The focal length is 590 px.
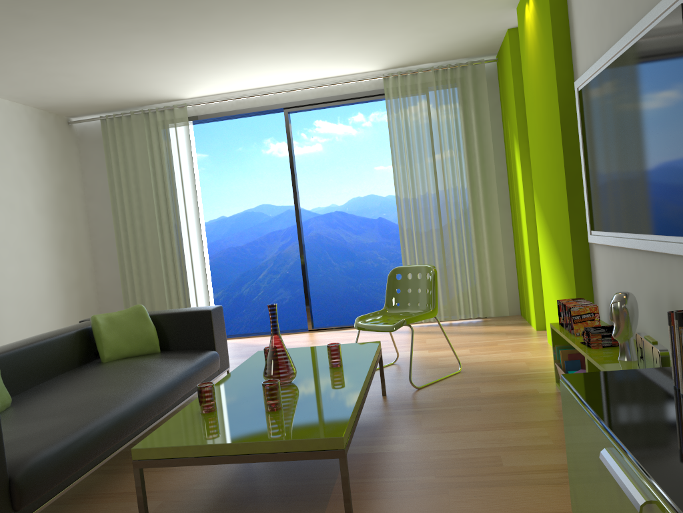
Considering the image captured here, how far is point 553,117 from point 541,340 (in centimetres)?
191

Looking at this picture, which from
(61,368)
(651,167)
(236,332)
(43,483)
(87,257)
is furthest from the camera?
(236,332)

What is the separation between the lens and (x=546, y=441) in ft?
8.98

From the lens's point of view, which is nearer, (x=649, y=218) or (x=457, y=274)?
(x=649, y=218)

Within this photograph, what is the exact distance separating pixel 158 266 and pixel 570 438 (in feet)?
18.2

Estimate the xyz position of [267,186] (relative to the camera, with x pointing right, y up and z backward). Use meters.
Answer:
(-1.57, 1.49, -12.49)

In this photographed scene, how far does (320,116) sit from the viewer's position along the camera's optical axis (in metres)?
12.5

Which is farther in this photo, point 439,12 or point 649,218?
point 439,12

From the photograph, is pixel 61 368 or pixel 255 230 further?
pixel 255 230

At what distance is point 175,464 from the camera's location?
7.19ft

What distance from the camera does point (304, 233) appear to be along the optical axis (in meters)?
12.6

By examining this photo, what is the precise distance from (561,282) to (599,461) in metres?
2.80

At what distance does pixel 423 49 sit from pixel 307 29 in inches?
52.8

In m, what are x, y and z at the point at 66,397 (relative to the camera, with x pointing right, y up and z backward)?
(-1.41, -0.72, -3.04)

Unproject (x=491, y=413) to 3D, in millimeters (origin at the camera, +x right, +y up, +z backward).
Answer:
(812, -848, -3193)

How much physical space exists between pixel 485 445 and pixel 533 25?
2840 mm

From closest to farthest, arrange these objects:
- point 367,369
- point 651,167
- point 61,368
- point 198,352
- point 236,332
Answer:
point 651,167 → point 367,369 → point 61,368 → point 198,352 → point 236,332

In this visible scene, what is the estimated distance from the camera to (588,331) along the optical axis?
2883 millimetres

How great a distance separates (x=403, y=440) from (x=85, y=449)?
146 cm

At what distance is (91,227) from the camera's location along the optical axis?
6.73 meters

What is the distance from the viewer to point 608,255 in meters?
3.21

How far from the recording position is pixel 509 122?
5.56 metres

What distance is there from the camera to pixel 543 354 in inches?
172
